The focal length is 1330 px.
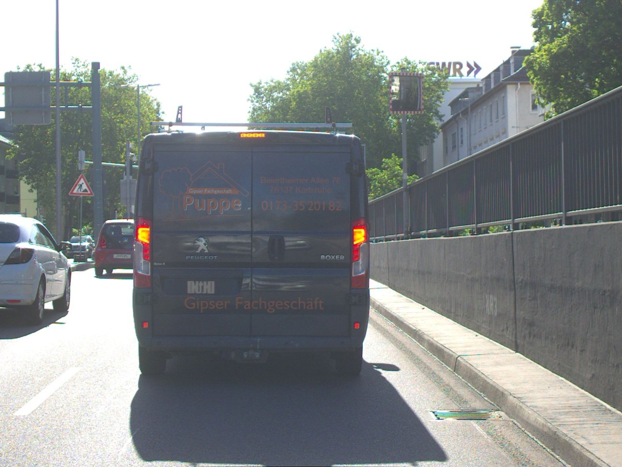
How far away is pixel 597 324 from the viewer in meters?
9.67

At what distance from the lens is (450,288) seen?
17.6 metres

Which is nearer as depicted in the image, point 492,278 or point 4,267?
point 492,278

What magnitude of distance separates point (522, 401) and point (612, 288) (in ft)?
3.57

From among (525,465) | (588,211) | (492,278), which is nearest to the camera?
(525,465)

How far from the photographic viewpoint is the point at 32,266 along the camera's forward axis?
1644cm

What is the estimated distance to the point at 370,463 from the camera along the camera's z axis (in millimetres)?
8117

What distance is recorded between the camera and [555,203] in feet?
41.4

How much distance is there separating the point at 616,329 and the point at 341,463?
2310 millimetres

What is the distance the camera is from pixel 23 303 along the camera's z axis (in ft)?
54.0

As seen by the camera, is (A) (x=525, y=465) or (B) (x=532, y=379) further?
(B) (x=532, y=379)

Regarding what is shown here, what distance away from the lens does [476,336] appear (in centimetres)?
1451

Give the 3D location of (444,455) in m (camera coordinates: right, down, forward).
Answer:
(0.84, 1.39, 8.43)

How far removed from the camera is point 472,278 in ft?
51.5

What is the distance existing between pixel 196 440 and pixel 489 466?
6.53ft

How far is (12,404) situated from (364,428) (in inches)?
113

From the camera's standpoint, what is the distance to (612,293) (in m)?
9.24

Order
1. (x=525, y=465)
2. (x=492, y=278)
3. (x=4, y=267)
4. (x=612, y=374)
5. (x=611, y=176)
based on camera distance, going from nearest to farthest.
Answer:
1. (x=525, y=465)
2. (x=612, y=374)
3. (x=611, y=176)
4. (x=492, y=278)
5. (x=4, y=267)

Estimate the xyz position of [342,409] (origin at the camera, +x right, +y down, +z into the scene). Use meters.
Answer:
(0.24, 1.34, 10.24)

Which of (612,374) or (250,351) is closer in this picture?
(612,374)

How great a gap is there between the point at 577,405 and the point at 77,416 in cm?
364

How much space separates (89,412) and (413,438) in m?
2.55

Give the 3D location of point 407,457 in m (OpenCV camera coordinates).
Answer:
(0.60, 1.38, 8.27)
